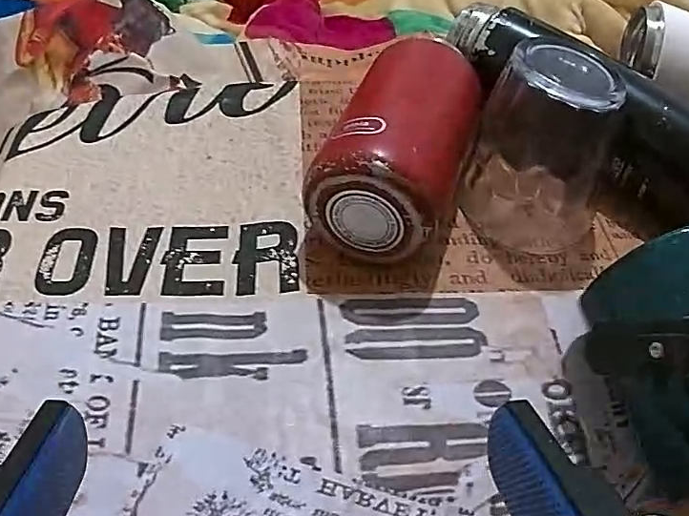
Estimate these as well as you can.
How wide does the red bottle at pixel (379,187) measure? 2.2 in.
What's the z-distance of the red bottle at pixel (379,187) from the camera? 8.5 in.
